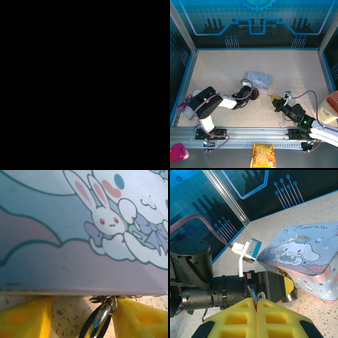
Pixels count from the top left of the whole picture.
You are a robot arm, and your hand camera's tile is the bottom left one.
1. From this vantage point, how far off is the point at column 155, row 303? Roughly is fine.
15 cm.
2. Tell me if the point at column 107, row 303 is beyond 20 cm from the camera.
Nope.
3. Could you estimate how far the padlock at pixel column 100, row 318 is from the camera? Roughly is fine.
8 cm.
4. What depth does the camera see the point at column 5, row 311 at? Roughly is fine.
7 cm.
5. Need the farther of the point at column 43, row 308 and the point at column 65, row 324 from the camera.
The point at column 65, row 324.
